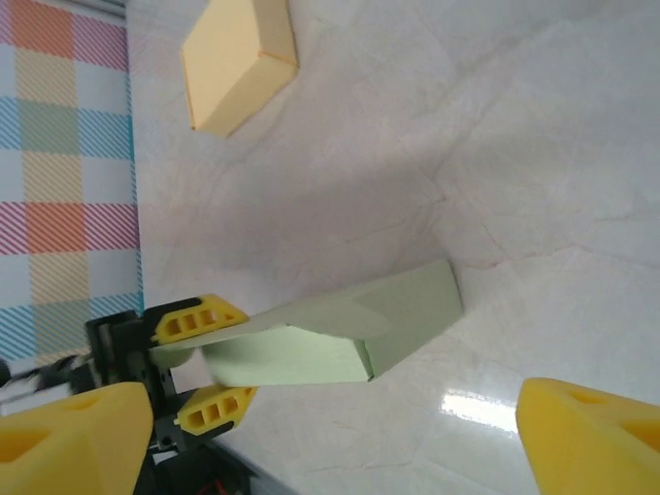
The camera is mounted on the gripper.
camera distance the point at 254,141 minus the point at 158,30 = -18.3 cm
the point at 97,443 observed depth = 7.4 cm
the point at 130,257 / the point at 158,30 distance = 41.0 cm
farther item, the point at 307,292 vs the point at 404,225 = the point at 307,292
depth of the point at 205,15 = 41.5 cm
